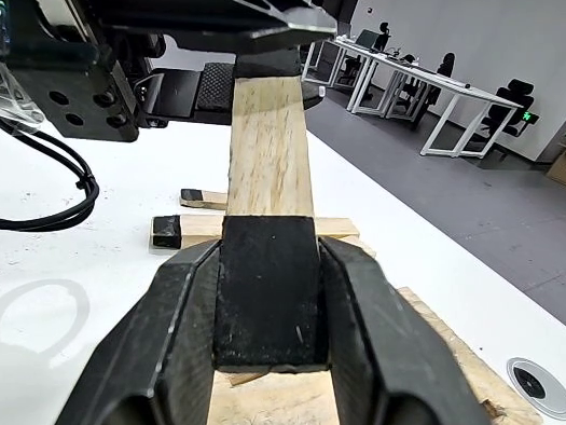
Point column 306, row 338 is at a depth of 0.078 m.
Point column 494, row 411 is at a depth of 0.232 m.
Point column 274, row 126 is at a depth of 0.120 m.
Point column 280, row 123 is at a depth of 0.121 m.
